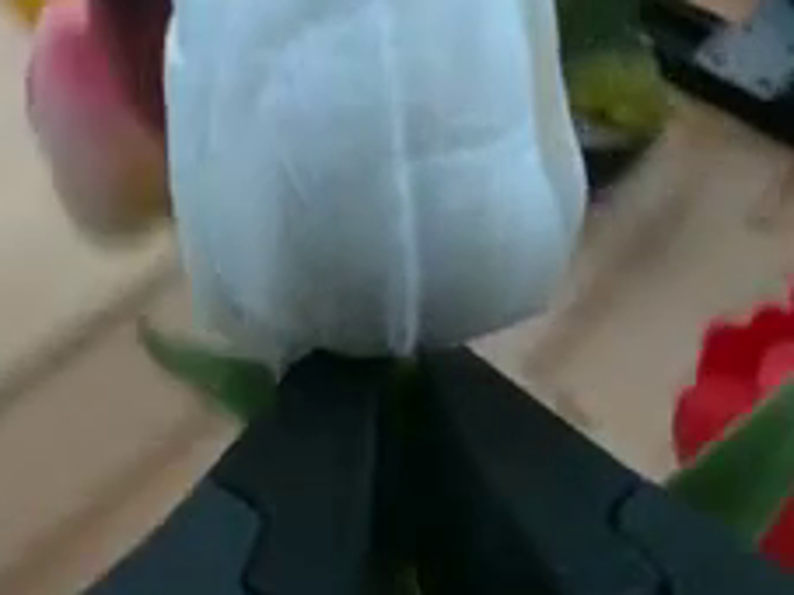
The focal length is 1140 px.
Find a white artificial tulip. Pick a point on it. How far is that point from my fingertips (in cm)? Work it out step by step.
Where the fingertips would meet: pixel (391, 384), depth ~ 11.0 cm
White artificial tulip: pixel (372, 152), depth ~ 9.2 cm
Forward = object depth - fingertip depth = 9.2 - 11.0 = -1.8 cm
Right of the fingertips ~ -0.3 cm
Down from the fingertips ~ -2.2 cm
Total distance = sqrt(forward**2 + right**2 + down**2) = sqrt((-1.8)**2 + (-0.3)**2 + (-2.2)**2) = 2.9 cm
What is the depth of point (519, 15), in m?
0.097
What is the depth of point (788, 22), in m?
0.702
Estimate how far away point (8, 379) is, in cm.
32.6
